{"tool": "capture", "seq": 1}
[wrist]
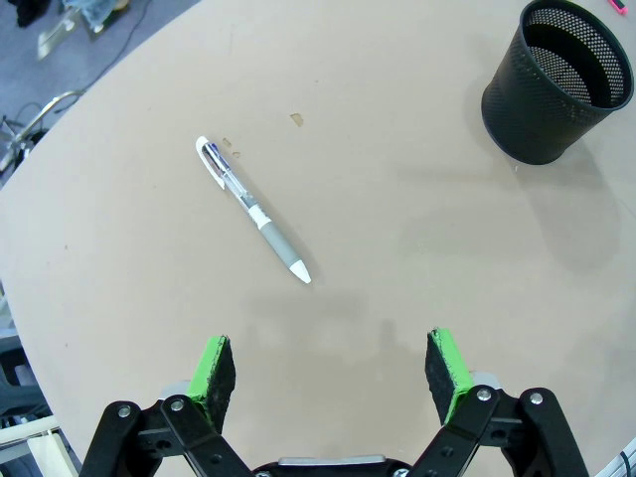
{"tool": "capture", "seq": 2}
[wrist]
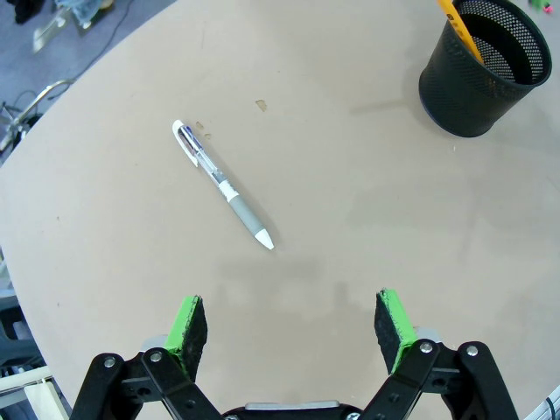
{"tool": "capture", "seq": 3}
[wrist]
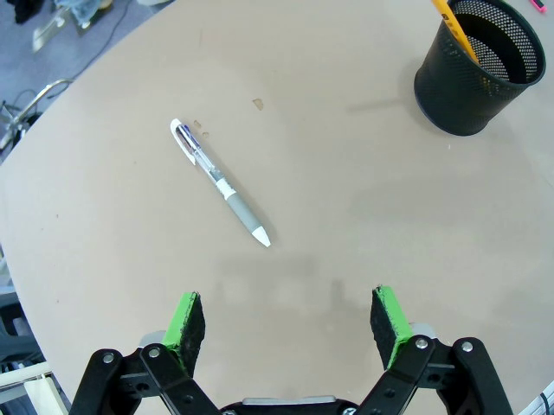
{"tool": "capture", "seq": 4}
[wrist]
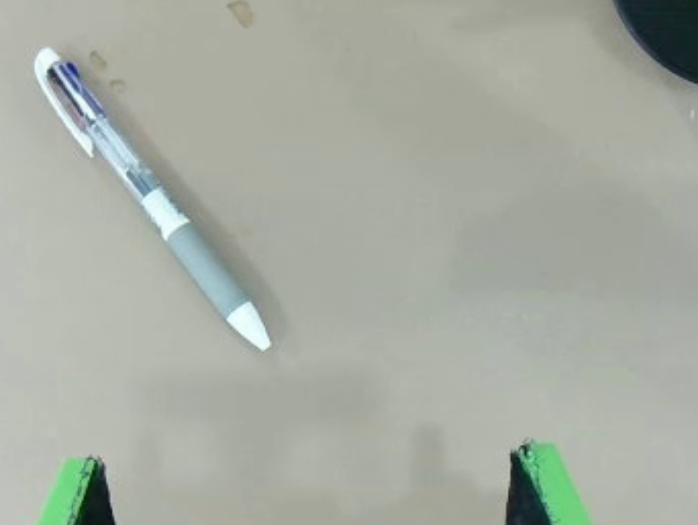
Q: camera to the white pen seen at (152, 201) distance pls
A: About 247 millimetres.
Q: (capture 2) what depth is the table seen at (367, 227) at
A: About 240 millimetres.
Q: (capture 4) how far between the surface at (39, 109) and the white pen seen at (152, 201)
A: That's roughly 66 millimetres.
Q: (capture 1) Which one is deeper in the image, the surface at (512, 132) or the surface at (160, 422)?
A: The more distant is the surface at (512, 132).
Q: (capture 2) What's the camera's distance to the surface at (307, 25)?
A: About 269 millimetres from the camera.
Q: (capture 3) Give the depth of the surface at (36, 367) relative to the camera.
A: Its depth is about 706 millimetres.
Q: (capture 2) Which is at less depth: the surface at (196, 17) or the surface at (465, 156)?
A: The nearer one is the surface at (465, 156).
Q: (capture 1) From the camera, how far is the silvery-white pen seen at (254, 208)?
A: Maybe 251 millimetres.
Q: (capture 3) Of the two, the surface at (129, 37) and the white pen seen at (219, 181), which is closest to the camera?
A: Pretty sure it's the white pen seen at (219, 181).
